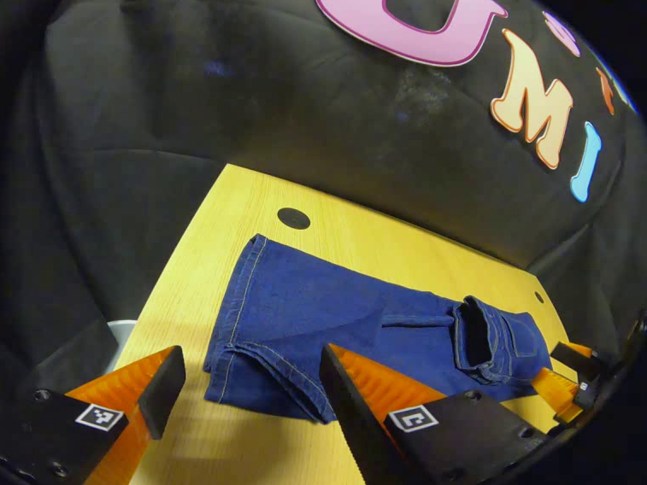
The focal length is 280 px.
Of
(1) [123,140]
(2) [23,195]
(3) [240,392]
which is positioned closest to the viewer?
(3) [240,392]

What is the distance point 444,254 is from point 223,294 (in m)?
0.480

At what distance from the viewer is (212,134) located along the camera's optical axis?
44.6cm

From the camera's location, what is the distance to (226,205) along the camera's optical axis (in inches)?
15.73

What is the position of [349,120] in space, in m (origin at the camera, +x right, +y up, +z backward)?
(0.056, 0.237, -0.435)

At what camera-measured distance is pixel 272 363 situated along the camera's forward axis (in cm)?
20.0

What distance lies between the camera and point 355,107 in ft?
1.360

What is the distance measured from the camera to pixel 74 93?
0.283 m

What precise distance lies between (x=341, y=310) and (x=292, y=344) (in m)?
0.094

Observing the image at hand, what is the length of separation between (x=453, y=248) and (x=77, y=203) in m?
0.899

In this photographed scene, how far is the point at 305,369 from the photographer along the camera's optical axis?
21.3 centimetres

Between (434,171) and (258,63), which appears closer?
(258,63)

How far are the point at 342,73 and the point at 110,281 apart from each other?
32.14 inches

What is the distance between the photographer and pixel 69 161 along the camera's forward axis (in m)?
0.371

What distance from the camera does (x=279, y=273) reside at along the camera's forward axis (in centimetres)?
32.3

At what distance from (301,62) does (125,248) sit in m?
0.636

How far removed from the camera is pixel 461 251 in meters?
0.620

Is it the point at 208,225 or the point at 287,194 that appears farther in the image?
the point at 287,194

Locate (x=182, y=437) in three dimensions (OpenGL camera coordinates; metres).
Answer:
(-0.088, -0.164, -0.130)

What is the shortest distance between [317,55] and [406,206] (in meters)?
0.380

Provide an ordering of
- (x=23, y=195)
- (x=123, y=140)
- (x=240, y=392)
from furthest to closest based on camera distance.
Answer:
(x=123, y=140)
(x=23, y=195)
(x=240, y=392)

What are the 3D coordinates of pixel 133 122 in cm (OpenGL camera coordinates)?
(-34.7, 27.1, -38.4)

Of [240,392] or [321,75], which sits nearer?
[240,392]
